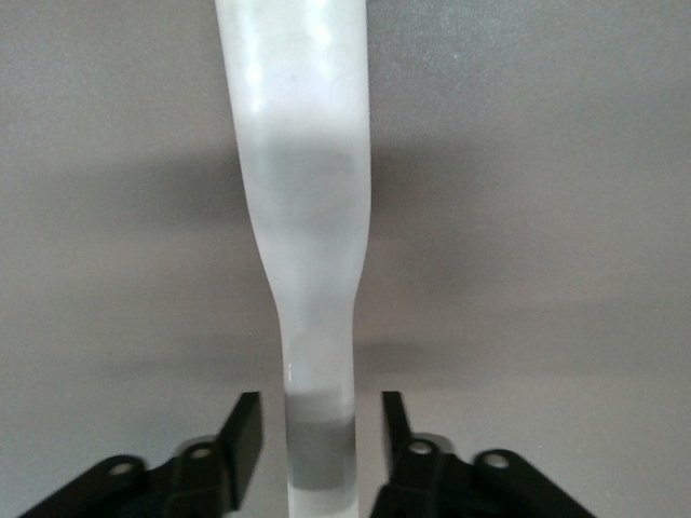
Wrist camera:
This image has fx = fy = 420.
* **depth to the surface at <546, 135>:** 15.7 cm
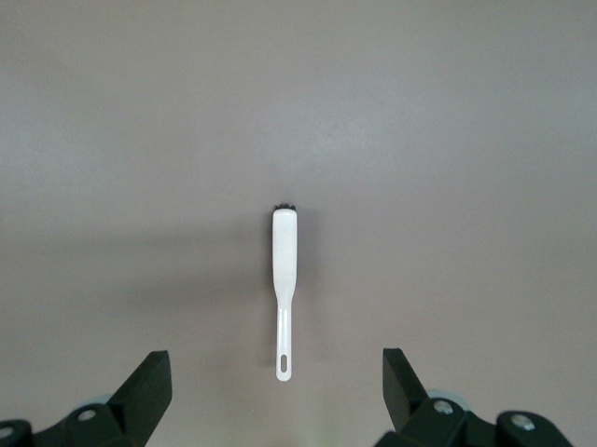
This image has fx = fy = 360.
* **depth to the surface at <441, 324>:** 66.4 cm
